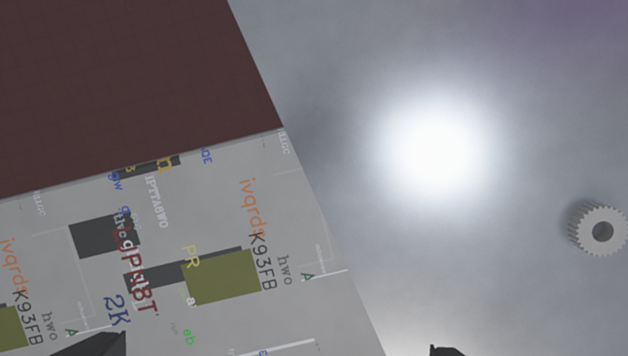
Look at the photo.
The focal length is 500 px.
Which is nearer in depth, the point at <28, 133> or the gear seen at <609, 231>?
gear seen at <609, 231>
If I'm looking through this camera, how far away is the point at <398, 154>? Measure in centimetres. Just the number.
29.9
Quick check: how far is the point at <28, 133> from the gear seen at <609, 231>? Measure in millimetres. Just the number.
1141
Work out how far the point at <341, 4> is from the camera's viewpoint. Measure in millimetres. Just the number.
287
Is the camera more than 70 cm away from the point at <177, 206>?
No
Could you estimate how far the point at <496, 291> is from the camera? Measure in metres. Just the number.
0.311
